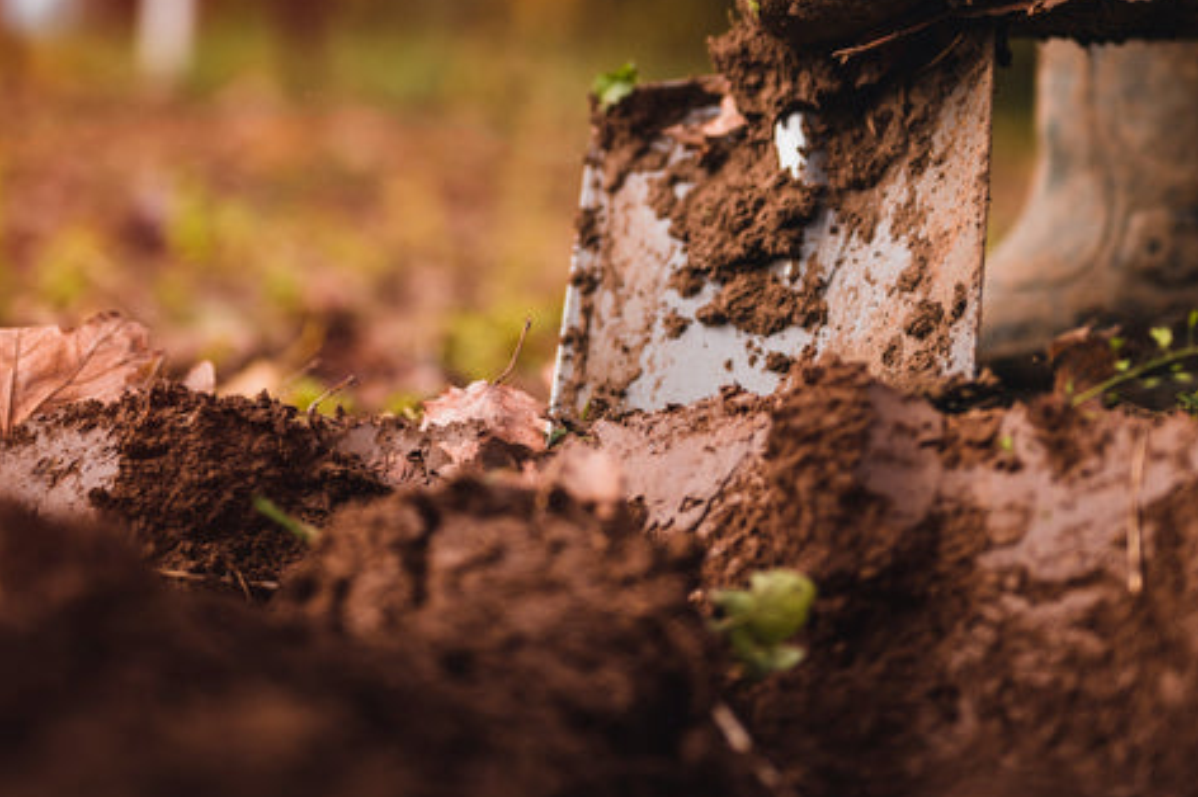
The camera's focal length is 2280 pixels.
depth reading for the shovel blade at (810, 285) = 105.0 cm
